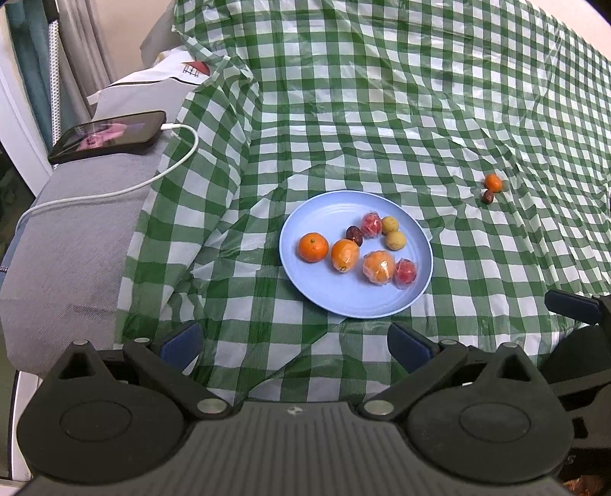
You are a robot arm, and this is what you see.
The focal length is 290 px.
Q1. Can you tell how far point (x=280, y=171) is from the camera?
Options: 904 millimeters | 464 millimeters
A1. 464 millimeters

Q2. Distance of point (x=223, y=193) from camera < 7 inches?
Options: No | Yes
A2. No

